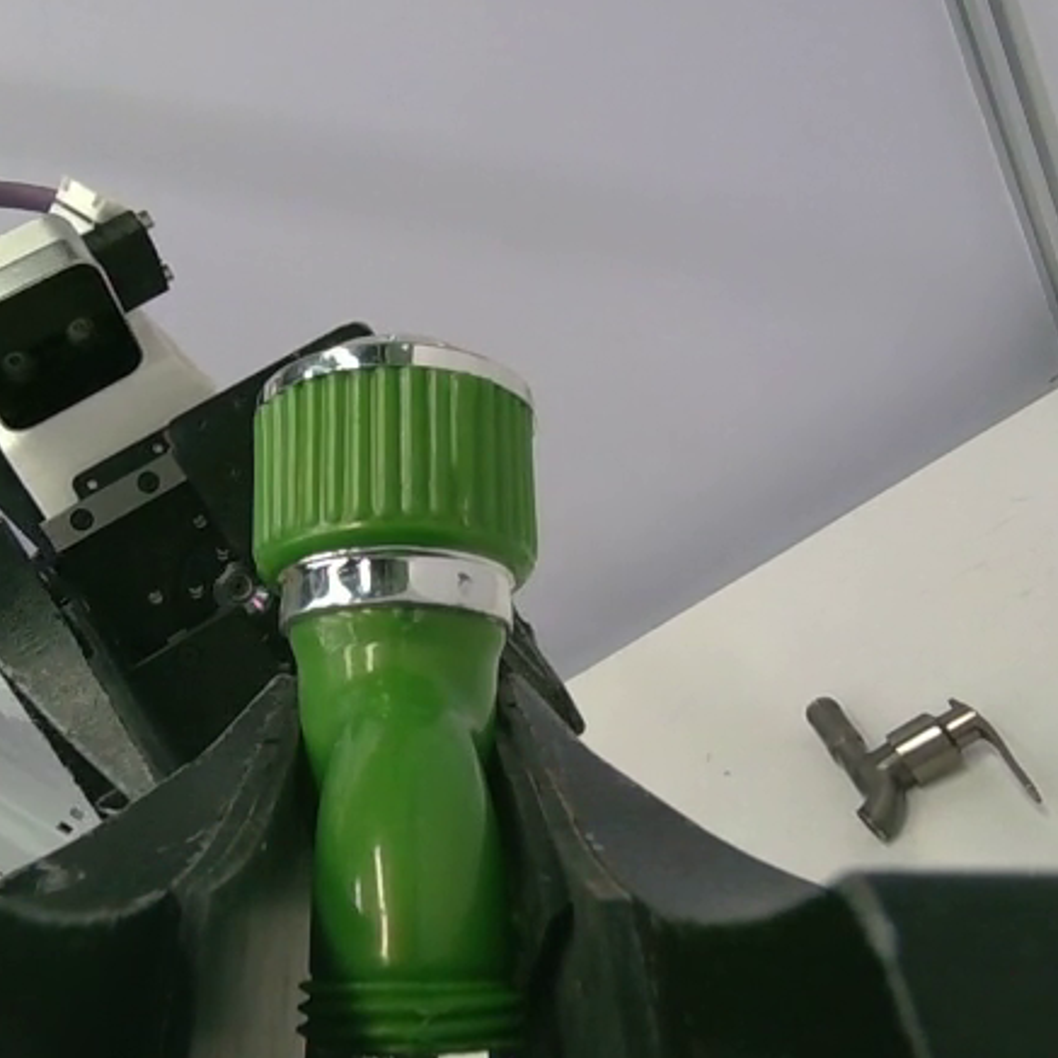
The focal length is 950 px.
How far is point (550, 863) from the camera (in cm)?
8.1
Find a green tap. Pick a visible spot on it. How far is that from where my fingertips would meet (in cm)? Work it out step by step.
Where the fingertips would meet: pixel (402, 692), depth ≈ 14.9 cm
Green tap: pixel (395, 519), depth ≈ 10.5 cm
Ahead = object depth - fingertip depth = 10.5 - 14.9 = -4.4 cm
Right of the fingertips ≈ 0.0 cm
Down from the fingertips ≈ -2.4 cm
Total distance = √(ahead² + right² + down²) = √((-4.4)² + 0.0² + (-2.4)²) = 5.0 cm
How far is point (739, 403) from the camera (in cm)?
77.3
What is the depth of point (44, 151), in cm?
65.2
